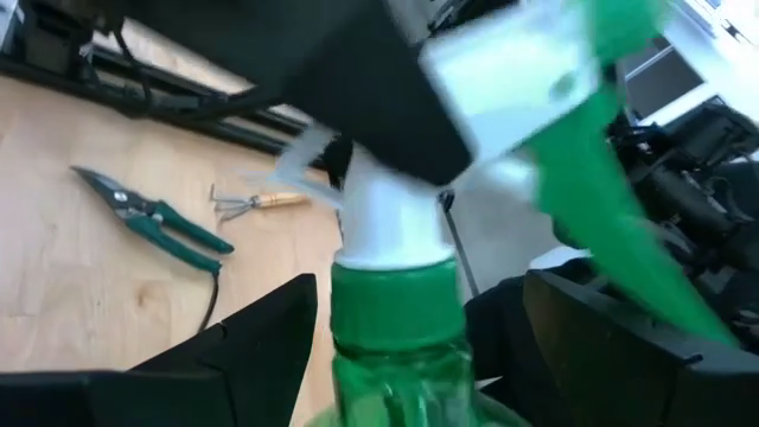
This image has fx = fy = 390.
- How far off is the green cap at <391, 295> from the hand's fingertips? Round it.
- 0.03 m
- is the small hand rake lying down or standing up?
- lying flat on the table
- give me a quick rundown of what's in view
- A green spray bottle is up close between the black gripper fingers, with its white and green spray head blurred. Behind it is a light wood surface with green-handled pruning shears and a small rake with a wooden handle. Black hardware and cables run along the top left, and there's more dark equipment on the right.
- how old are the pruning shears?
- Can't tell their age from the photo.
